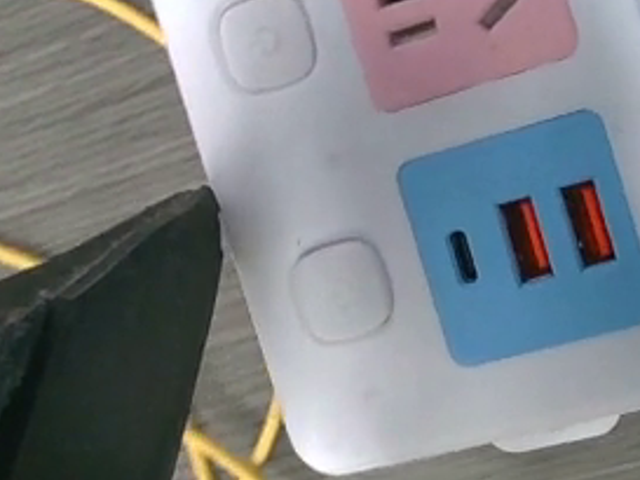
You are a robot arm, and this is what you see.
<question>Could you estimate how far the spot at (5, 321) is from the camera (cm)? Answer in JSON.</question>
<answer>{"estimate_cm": 9.9}</answer>
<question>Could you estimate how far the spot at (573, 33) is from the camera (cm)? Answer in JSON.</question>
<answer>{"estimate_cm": 12.4}</answer>
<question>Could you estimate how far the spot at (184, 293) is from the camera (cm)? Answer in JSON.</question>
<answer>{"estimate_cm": 14.0}</answer>
